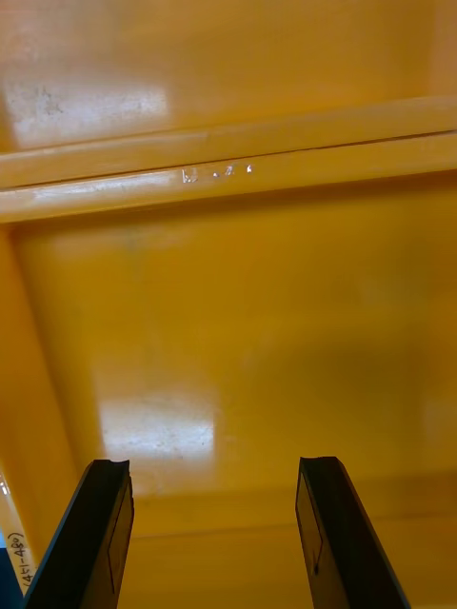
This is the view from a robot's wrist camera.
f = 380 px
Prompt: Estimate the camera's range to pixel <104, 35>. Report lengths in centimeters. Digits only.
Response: 20.9

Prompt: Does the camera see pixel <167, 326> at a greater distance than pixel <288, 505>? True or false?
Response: false

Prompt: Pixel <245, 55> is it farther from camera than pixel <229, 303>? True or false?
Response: false

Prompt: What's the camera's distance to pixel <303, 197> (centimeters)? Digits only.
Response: 23.1

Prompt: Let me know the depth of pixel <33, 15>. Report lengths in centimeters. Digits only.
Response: 20.7

